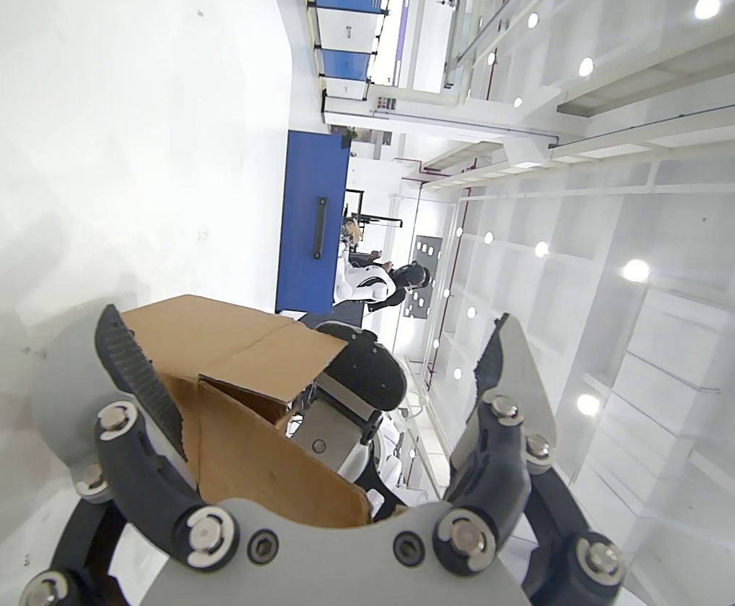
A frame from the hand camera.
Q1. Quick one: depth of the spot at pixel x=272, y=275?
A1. approximately 25.6 in

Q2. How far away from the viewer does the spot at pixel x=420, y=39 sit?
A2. approximately 221.9 in

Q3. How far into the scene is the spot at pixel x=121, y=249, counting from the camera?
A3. approximately 7.0 in

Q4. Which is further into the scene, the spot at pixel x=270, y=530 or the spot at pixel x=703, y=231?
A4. the spot at pixel x=703, y=231

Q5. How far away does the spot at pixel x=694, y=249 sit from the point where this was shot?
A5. approximately 137.7 in

